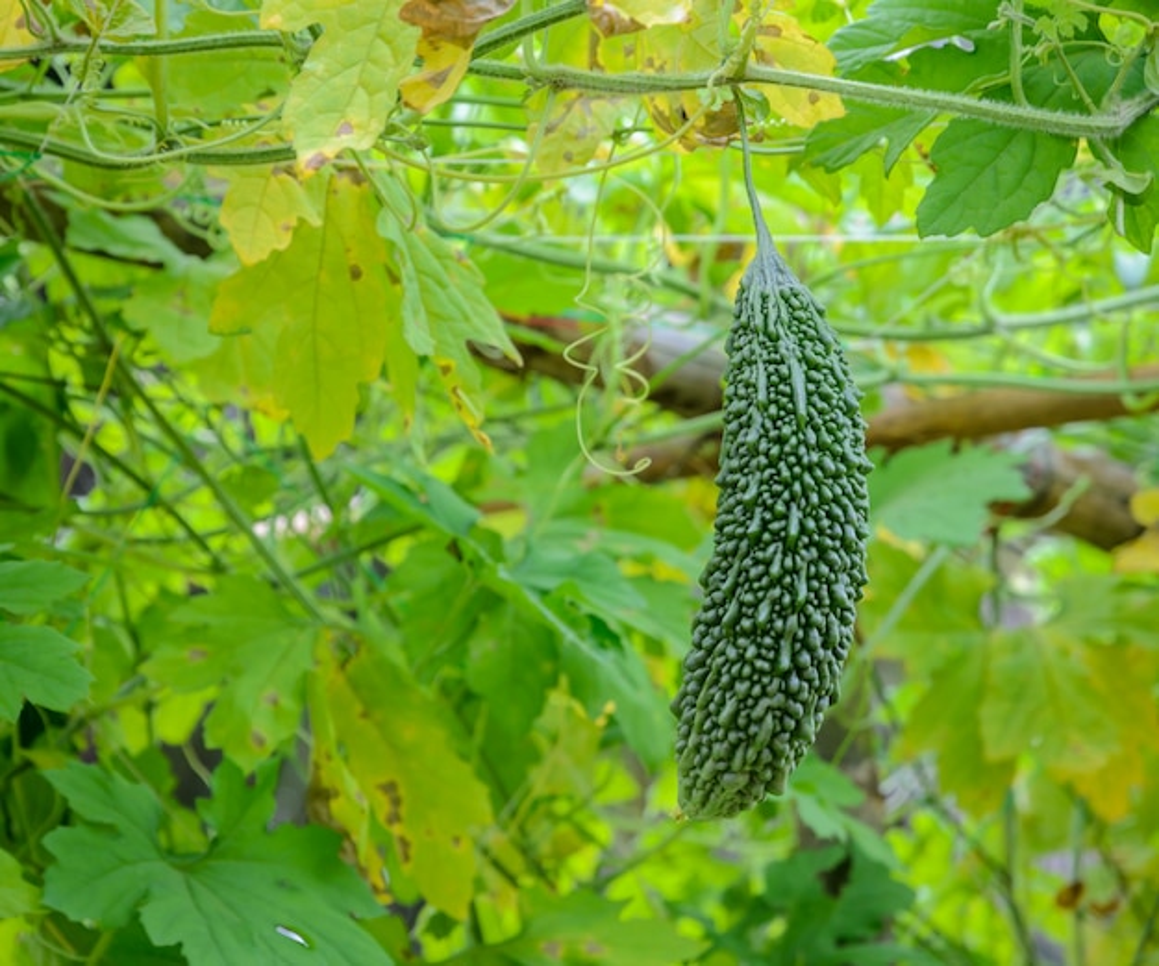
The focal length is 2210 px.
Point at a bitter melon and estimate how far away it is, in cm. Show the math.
Position in the image: (772, 544)
Opposite edges: (739, 811), (745, 156)
Apparent span = sqrt((745 - 739)^2 + (811 - 156)^2) = 655 px
Actual span ≈ 21.4 cm
Distance = focal length * actual span / apparent span = 2210 * 21.4 / 655 = 72.2 cm
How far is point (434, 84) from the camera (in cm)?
76.9
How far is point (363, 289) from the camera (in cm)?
99.4
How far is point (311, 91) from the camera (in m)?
0.753
